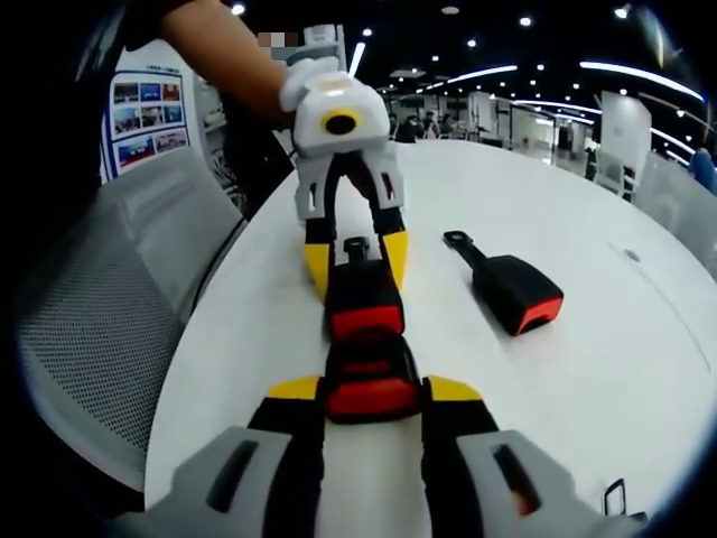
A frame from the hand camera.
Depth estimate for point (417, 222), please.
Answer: Approximately 30.2 centimeters
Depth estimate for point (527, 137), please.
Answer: Approximately 393.4 centimeters
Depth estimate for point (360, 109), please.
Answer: Approximately 13.4 centimeters
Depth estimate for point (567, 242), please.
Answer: Approximately 23.4 centimeters
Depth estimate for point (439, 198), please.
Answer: Approximately 37.3 centimeters
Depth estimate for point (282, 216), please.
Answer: Approximately 37.6 centimeters
